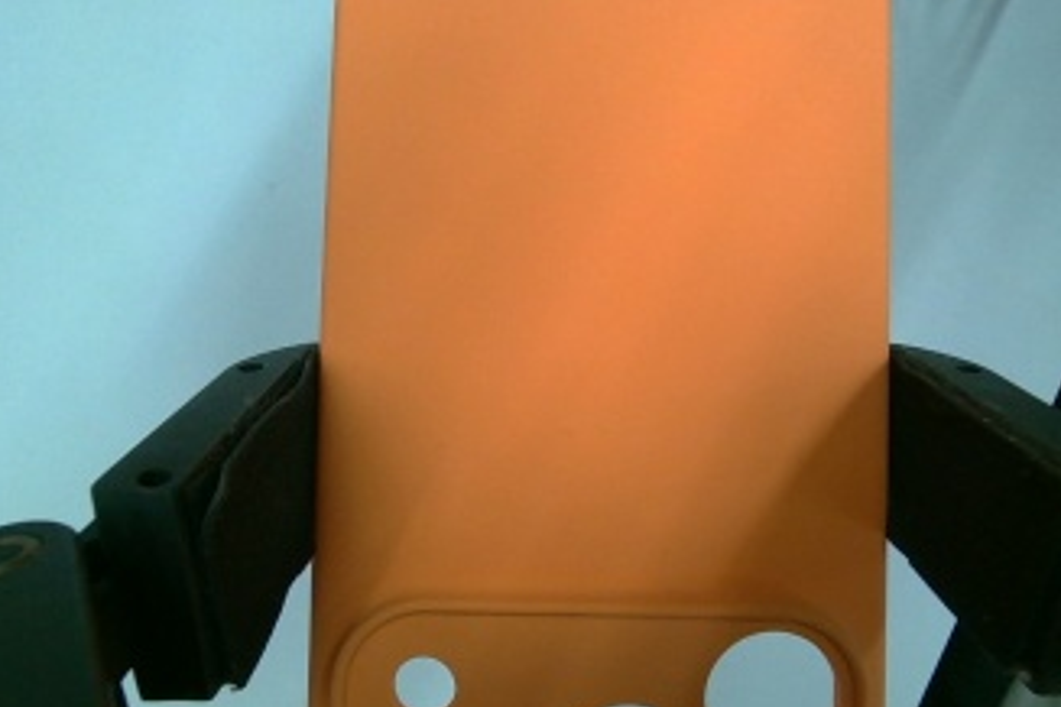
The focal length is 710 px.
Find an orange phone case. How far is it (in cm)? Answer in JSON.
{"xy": [605, 332], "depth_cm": 8.3}
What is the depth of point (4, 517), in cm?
20.5
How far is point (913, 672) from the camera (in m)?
0.225
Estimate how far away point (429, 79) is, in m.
0.084
